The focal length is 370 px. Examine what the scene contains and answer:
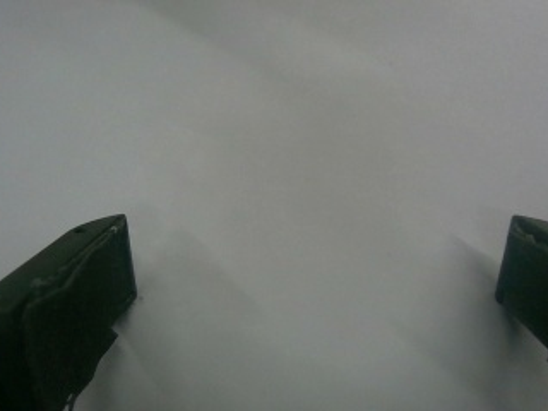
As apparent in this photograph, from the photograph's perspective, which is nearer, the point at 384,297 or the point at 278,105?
the point at 384,297

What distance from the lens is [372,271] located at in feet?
0.332

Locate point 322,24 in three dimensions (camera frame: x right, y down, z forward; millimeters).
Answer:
(19, -70, 144)

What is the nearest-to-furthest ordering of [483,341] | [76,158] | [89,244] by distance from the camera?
[89,244] → [483,341] → [76,158]

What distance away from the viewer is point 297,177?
0.375 ft

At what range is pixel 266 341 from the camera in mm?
94

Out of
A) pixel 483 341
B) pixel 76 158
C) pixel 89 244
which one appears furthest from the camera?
pixel 76 158

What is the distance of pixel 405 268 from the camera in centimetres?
10.1

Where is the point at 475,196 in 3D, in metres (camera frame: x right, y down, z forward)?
(0.061, -0.003, 0.111)

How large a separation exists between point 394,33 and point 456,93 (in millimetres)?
35

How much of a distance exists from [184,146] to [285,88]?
4.1 cm

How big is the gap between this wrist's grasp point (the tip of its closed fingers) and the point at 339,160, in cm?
2.3

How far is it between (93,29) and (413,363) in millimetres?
159

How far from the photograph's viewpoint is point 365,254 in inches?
4.07

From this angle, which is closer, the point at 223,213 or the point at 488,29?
the point at 223,213

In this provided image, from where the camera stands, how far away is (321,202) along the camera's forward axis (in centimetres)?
11.0

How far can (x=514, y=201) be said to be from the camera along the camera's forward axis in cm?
11.0

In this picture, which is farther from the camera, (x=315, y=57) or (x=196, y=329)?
(x=315, y=57)

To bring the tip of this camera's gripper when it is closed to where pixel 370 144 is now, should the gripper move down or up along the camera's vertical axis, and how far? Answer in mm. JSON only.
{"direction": "up", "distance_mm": 26}

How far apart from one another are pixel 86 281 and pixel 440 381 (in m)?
0.083

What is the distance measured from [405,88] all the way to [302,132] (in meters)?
0.041

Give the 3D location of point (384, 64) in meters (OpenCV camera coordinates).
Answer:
(0.040, -0.052, 0.134)

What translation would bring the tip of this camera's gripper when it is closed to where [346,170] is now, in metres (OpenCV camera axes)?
(0.011, -0.017, 0.003)

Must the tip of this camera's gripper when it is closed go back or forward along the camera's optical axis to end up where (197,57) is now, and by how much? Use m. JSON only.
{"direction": "forward", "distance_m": 0.025}

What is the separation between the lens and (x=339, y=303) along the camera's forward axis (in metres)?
0.098

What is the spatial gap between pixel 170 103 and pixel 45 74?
49 mm

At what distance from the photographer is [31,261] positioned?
0.066 meters
